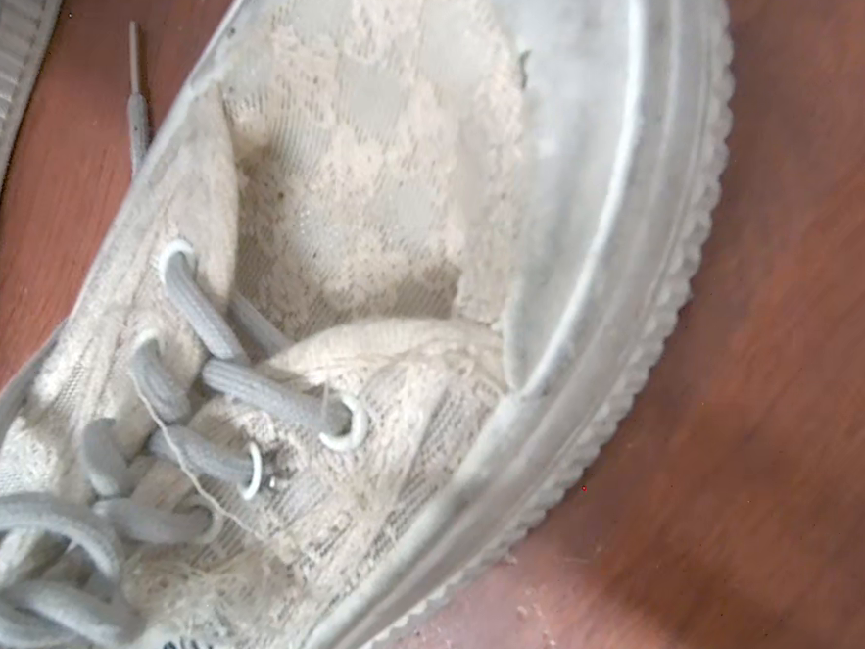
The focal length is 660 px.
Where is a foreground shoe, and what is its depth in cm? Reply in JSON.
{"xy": [344, 364], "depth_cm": 10.1}
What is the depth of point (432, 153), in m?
0.102
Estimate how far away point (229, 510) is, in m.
0.111
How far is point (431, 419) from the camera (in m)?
0.096
